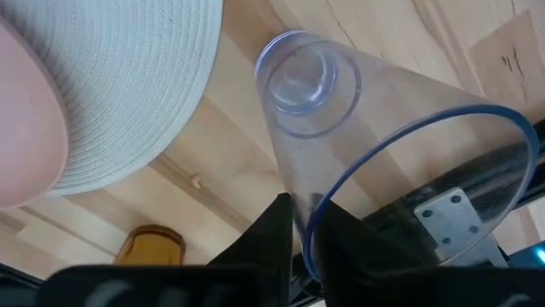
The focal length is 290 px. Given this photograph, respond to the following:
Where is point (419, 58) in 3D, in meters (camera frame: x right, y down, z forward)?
(0.113, -0.073, 0.223)

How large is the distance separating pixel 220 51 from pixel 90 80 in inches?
3.90

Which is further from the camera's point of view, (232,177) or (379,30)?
(232,177)

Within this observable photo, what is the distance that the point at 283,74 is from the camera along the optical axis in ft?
0.662

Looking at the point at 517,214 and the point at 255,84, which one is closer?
the point at 255,84

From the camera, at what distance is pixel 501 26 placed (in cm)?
21.3

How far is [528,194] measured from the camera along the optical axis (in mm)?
288

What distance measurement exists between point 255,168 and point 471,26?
20.3 centimetres

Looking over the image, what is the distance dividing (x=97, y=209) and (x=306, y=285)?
239 millimetres

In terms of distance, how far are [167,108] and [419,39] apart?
199 millimetres

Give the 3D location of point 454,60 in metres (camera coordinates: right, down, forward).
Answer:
(0.143, -0.073, 0.225)

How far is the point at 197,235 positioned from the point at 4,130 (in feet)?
0.619

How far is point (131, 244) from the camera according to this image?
0.944ft

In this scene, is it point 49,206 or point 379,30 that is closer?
point 379,30

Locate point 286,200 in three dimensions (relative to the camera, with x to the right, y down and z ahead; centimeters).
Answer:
(0.5, 1.6, 9.8)

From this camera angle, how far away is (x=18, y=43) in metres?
0.189

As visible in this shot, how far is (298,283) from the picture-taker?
32.9 centimetres

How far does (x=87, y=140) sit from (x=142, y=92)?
6.8 cm

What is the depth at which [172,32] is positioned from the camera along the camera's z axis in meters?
0.200

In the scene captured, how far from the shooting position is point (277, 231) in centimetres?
7.3

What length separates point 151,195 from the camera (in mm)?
279
